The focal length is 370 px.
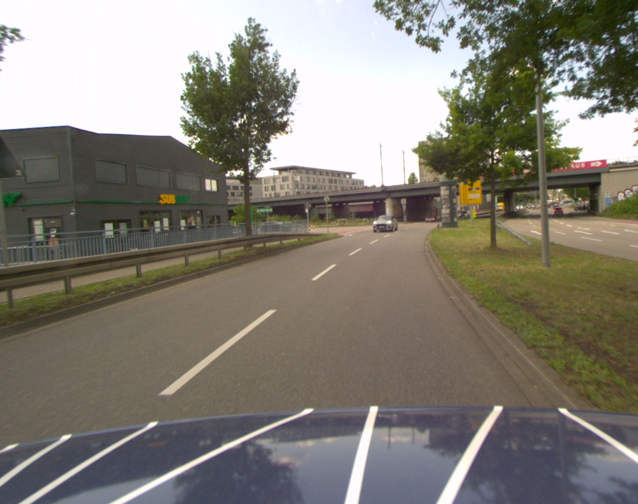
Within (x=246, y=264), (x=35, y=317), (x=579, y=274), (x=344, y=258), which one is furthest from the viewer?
(x=344, y=258)

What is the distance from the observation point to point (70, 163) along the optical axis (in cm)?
2108

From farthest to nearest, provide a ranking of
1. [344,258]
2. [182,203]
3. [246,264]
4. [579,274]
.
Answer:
[182,203]
[344,258]
[246,264]
[579,274]

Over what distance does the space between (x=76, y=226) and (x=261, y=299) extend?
57.8 ft

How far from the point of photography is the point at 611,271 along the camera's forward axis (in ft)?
28.5

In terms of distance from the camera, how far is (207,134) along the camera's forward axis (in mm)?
13656

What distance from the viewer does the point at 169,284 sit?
9653mm

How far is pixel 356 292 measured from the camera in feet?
27.2

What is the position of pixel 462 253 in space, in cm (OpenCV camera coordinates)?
(585, 7, 1411)

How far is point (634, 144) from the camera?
16.6 feet

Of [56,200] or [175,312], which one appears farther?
[56,200]

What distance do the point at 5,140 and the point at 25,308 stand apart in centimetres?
1877

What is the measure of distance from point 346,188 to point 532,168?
2558 inches

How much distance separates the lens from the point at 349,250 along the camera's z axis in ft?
59.6

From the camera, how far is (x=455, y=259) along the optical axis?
12.2 m

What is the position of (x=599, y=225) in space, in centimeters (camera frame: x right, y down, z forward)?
(2813, -251, 3277)

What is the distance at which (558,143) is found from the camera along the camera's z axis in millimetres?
12585

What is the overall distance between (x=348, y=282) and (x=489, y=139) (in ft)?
26.2

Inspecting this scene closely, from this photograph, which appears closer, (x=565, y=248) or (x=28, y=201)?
(x=565, y=248)

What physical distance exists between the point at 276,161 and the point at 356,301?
11613mm

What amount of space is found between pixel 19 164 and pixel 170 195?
8755 millimetres

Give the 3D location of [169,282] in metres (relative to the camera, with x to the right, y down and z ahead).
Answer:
(-3.55, 0.70, 9.85)

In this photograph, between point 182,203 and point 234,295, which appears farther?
point 182,203
